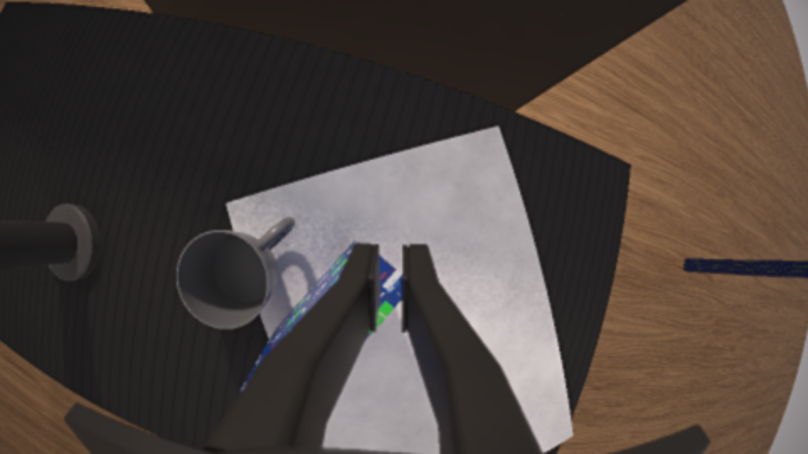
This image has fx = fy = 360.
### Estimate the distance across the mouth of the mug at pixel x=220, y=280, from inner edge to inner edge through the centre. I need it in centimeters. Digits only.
7.9

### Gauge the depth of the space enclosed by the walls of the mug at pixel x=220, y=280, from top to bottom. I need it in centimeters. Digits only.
8.3

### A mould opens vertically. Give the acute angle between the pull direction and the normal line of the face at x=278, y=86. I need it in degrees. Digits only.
0

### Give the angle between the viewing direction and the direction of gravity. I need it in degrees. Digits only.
11

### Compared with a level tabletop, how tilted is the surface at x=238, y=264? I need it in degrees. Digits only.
0

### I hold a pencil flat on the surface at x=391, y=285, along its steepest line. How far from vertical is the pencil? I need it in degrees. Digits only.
90

